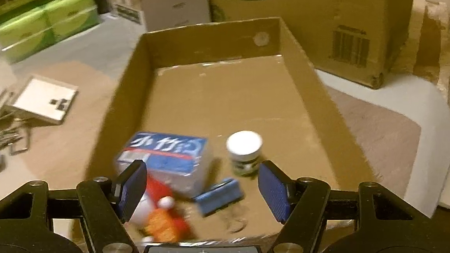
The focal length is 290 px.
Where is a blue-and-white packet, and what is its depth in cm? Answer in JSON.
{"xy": [164, 154], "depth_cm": 25.6}
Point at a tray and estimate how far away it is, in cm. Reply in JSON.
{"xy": [312, 77], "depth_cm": 29.5}
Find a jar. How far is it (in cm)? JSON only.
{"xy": [243, 150], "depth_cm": 25.4}
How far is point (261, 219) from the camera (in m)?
0.23
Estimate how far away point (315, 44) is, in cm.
39.1
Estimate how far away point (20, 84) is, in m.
0.49
